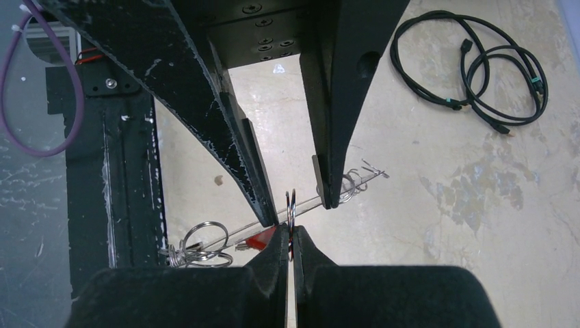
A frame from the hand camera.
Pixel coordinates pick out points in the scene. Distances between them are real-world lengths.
1. distance from the spot at pixel (438, 89) to the spot at pixel (390, 312)? Answer in a sentence.
It comes to 51.1 centimetres.
2. Camera-to-spot at pixel (438, 89) range? Answer in a sentence.
It's about 47.1 centimetres away.
3. The spot at pixel (275, 233) is less than 4.9 centimetres from camera, true? Yes or no?
no
4. Is the spot at pixel (231, 154) less than 20 centimetres out from the lens? Yes or no?
yes
5. Hey, which is nearer the camera, the spot at pixel (234, 162) or the spot at pixel (390, 312)? Tell me briefly.
the spot at pixel (390, 312)
